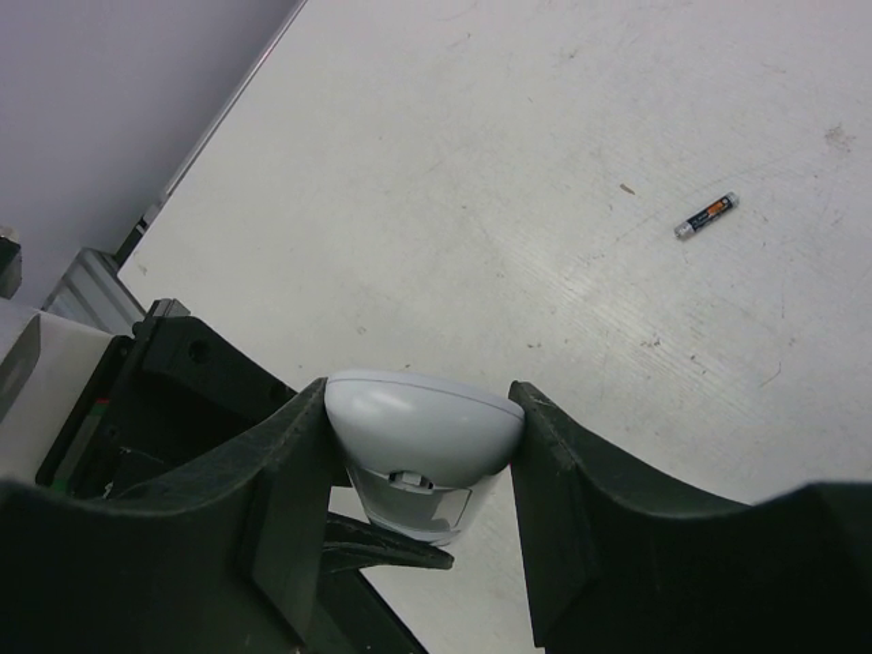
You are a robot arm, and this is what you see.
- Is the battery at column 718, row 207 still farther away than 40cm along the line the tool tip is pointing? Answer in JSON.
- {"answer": false}
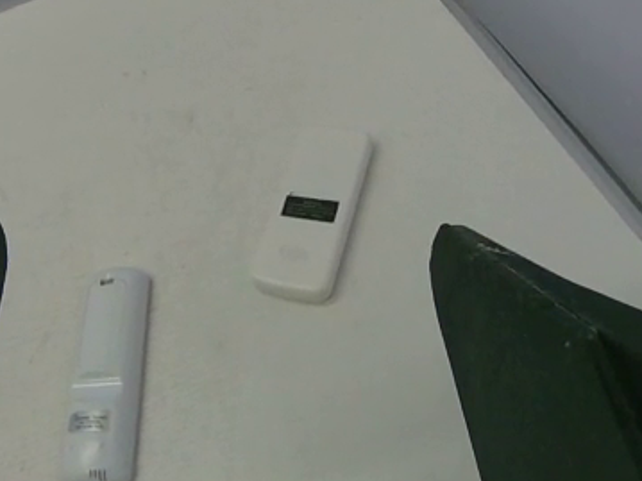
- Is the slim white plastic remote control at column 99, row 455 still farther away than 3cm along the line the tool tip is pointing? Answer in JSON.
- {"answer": true}
